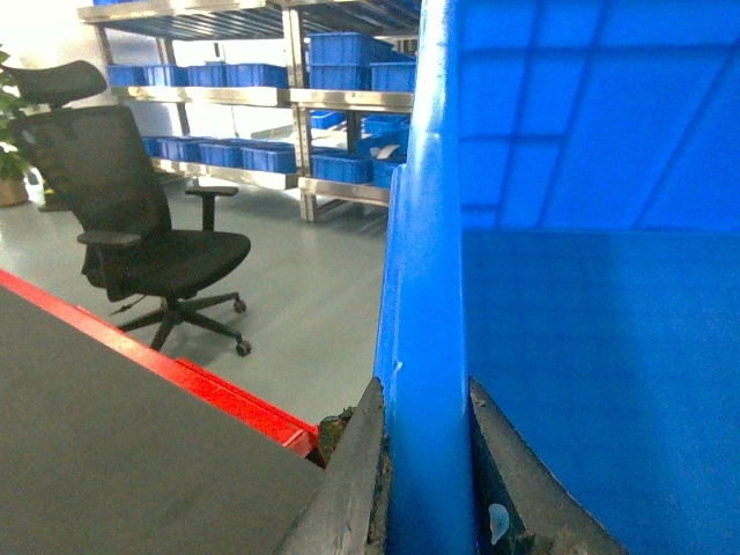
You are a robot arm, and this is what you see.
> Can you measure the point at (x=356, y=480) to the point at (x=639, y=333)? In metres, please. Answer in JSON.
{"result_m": 0.253}
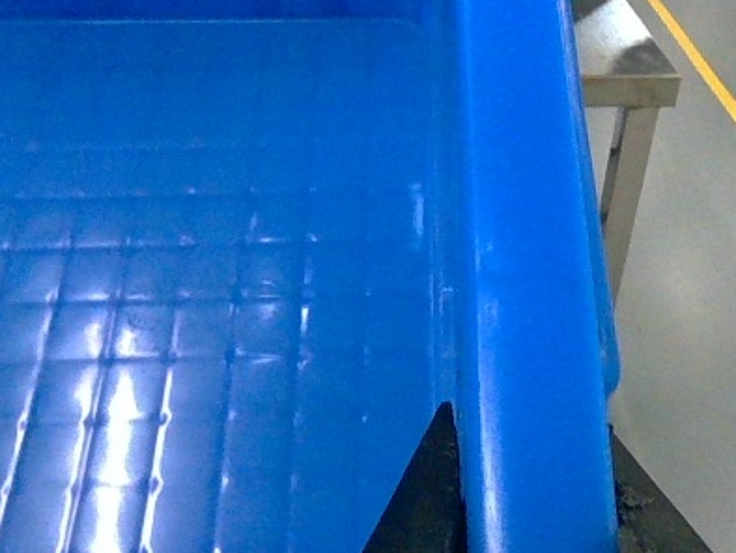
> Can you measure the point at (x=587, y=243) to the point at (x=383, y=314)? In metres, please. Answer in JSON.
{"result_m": 0.176}
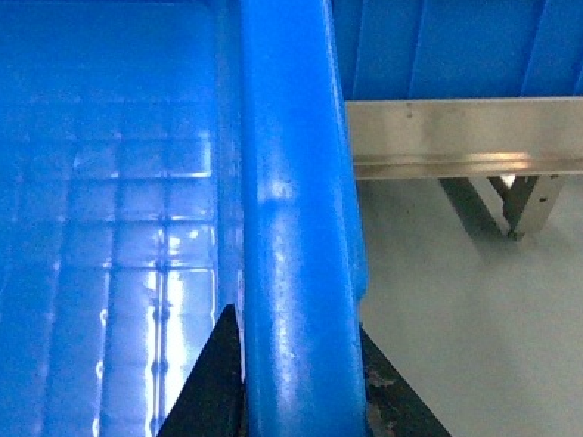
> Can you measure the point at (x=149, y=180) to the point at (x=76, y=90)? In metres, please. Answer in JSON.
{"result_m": 0.061}
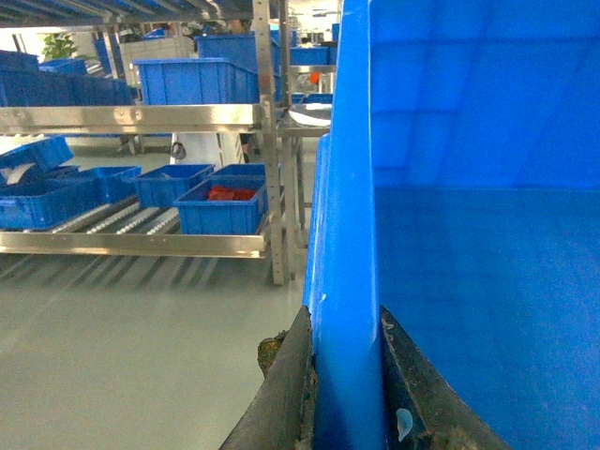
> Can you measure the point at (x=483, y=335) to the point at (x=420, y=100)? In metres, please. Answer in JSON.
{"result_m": 0.164}
